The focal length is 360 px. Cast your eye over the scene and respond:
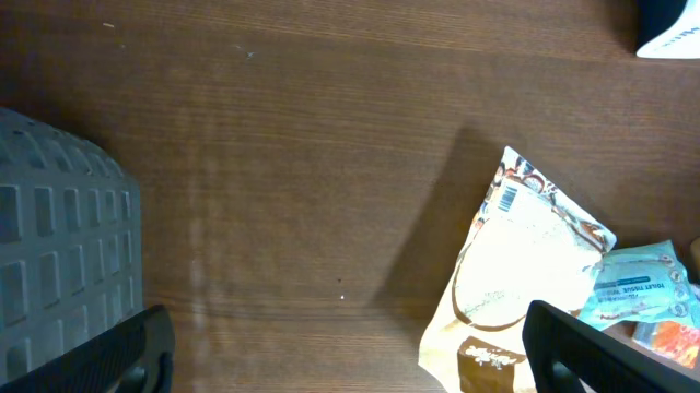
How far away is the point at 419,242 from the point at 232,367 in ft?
0.699

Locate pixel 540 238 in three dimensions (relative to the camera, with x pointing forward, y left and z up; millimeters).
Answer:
(318, -170, -37)

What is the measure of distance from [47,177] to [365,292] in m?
0.255

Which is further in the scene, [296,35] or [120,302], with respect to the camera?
[296,35]

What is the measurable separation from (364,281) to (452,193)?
0.120 metres

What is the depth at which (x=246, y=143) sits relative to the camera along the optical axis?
1.081 ft

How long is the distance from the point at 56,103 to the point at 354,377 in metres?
0.374

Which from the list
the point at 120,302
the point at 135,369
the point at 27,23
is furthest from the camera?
the point at 27,23

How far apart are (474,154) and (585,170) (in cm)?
11.9

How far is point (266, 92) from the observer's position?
0.330 m

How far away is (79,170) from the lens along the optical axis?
0.728 feet

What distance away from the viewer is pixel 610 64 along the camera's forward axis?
14.08 inches

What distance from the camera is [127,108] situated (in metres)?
0.320

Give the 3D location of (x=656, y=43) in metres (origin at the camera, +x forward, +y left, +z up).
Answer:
(0.326, -0.283, 0.143)

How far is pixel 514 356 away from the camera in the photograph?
1.083 feet

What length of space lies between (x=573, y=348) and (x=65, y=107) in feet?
1.327

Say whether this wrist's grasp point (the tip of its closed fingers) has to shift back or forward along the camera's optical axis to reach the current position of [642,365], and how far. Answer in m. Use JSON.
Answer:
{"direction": "back", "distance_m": 0.031}

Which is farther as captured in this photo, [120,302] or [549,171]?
[549,171]

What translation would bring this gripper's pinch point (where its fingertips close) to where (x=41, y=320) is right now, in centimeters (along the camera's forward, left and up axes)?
(8.3, 15.6, -2.9)

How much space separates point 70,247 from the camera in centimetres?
20.6

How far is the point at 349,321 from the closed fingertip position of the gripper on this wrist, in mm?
260

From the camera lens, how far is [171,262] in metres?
0.325

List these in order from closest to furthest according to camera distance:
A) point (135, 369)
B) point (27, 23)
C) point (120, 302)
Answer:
1. point (135, 369)
2. point (120, 302)
3. point (27, 23)

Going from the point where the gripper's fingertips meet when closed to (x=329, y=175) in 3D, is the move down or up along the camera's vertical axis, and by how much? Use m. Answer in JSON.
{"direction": "up", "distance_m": 0.055}

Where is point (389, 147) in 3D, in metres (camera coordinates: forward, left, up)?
(0.341, -0.037, 0.047)

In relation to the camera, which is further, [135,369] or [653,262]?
[653,262]

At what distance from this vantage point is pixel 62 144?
0.730 ft
